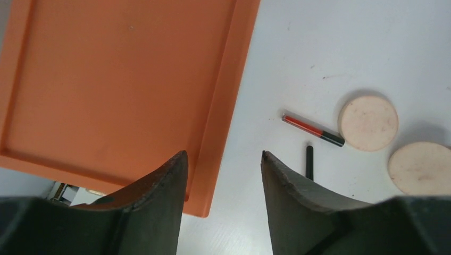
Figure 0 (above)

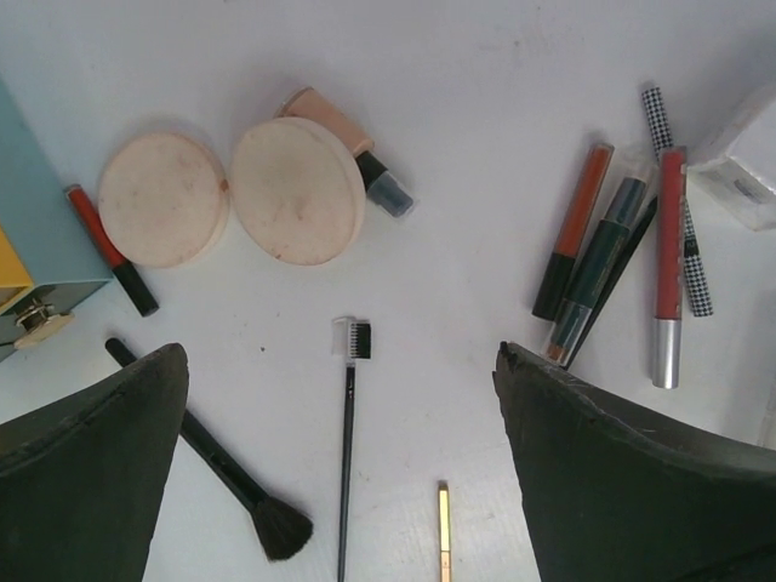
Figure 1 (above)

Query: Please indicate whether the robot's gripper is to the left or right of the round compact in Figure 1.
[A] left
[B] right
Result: B
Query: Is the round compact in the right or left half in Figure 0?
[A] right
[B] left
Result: A
